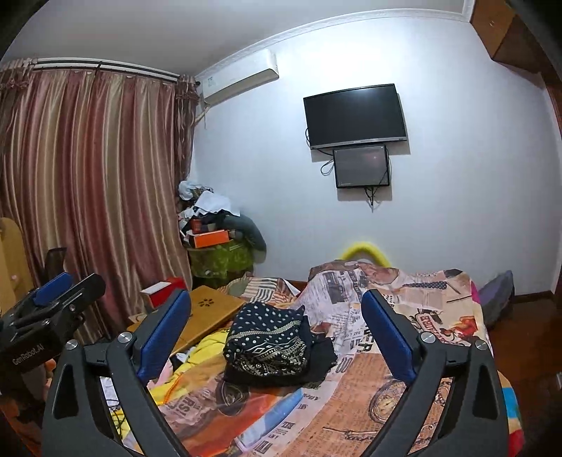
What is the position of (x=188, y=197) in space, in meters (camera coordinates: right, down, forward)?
(-0.849, -0.358, 2.030)

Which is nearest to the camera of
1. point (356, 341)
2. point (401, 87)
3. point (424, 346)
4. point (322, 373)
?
point (424, 346)

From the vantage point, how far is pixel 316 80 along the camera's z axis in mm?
1401

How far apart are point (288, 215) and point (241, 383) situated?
1449mm

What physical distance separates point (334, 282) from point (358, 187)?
856 mm

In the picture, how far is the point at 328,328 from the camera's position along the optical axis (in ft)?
2.126

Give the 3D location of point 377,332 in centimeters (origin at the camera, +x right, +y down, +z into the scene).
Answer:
(5.5, 5.3, 9.8)

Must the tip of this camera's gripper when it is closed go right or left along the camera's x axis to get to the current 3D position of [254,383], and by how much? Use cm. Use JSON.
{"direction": "left", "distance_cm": 5.2}

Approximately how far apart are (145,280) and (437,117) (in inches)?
101.69

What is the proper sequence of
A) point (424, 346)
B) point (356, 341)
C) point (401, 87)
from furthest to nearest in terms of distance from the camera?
point (401, 87) > point (356, 341) > point (424, 346)

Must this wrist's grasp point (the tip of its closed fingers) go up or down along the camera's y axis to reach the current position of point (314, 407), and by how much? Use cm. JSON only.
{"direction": "down", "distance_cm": 32.4}

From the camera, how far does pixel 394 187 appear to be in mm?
1331

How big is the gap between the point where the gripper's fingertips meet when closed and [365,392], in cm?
41.6

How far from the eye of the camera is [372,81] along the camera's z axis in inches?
47.12

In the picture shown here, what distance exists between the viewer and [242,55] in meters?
1.597

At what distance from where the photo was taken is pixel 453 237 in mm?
1161

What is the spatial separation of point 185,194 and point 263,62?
4.768 ft

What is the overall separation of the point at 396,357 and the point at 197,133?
2533 millimetres

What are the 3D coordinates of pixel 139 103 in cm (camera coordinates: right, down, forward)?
(-127.8, -123.0, 150.5)

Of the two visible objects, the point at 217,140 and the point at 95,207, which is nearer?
the point at 95,207

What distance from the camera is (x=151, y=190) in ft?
5.517

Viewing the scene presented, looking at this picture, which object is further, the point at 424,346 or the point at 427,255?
the point at 427,255

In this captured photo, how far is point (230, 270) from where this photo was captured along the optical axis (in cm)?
174.7

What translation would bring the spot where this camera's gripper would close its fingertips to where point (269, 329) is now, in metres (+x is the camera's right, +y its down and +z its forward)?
(-0.013, 0.213, 0.393)

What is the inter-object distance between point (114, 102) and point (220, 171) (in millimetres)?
1303

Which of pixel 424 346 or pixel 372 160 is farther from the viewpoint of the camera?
pixel 372 160

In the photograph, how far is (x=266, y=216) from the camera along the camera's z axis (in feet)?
6.227
